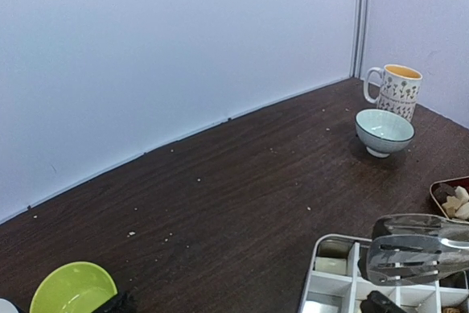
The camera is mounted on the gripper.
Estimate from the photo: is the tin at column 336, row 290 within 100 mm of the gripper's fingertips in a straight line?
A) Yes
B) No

B

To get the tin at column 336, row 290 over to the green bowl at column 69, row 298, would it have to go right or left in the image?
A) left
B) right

A

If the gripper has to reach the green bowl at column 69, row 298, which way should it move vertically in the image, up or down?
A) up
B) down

B

